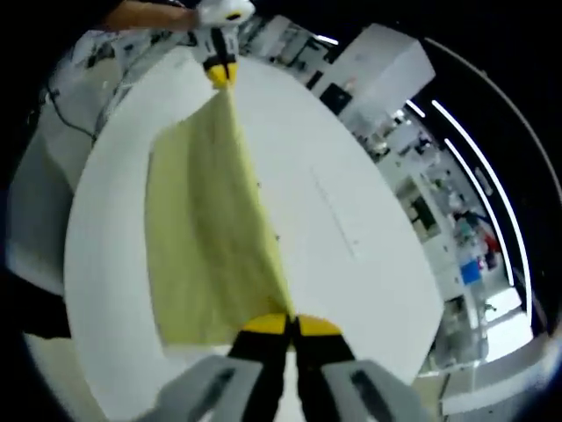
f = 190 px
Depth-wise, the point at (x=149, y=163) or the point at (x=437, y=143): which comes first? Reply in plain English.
Checking the point at (x=149, y=163) against the point at (x=437, y=143), the one with less depth is the point at (x=149, y=163).
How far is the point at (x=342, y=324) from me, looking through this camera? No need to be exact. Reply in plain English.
In camera coordinates, the point at (x=342, y=324) has a depth of 309 mm.
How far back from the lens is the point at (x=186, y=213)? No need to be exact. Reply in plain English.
The photo places the point at (x=186, y=213) at a depth of 198 mm.
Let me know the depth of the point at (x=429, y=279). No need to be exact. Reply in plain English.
The photo places the point at (x=429, y=279) at a depth of 661 mm.
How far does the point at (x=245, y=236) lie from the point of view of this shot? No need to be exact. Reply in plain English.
Seen from the camera, the point at (x=245, y=236) lies at a depth of 145 mm.
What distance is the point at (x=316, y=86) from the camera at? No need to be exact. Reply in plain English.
The distance between the camera and the point at (x=316, y=86) comes out to 2373 mm.
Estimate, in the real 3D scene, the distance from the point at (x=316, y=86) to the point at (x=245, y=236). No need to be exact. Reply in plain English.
The vector from the point at (x=316, y=86) to the point at (x=245, y=236) has a length of 3243 mm.
